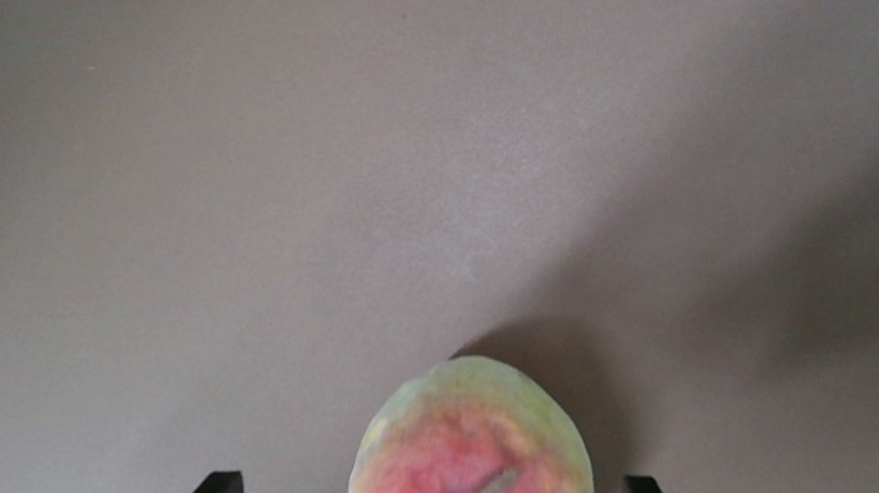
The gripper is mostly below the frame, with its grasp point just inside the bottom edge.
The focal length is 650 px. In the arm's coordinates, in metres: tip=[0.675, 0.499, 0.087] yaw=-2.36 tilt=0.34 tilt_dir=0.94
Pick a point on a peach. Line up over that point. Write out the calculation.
Peach: pixel (471, 478)
Where the gripper would land: (476, 442)
Error right in the image ≈ -0.001 m
Error up in the image ≈ -0.011 m
Image right, in the arm's axes = (cos(yaw), sin(yaw)) = (cos(-2.36), sin(-2.36)) = (-0.710, -0.704)
Image up, in the arm's axes = (-sin(yaw), cos(yaw)) = (0.704, -0.710)
Move = error right * image right + error up * image up = -0.001 * (-0.710, -0.704) + (-0.011) * (0.704, -0.710) = (-0.007, 0.009) m
Target = tip + move = (0.675, 0.499) + (-0.007, 0.009) = (0.668, 0.508) m
Length of the move = sqrt((-0.007)^2 + 0.009^2) = 0.011 m
Lined up before the move (within 0.02 m)? 0.011 < 0.02, so yes
